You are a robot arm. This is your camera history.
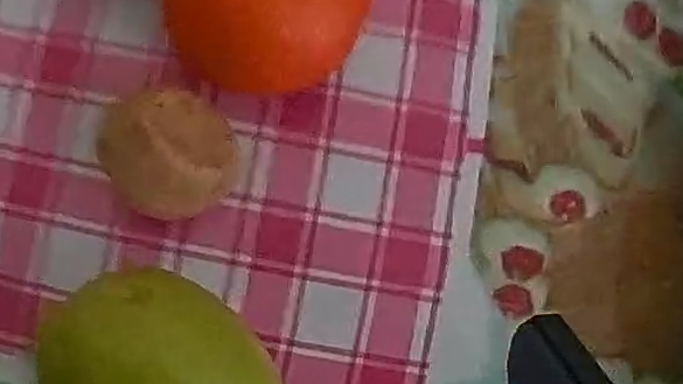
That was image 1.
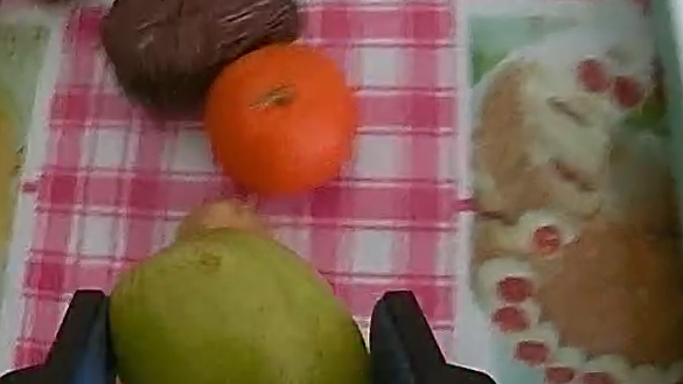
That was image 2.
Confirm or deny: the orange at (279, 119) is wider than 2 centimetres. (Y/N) Y
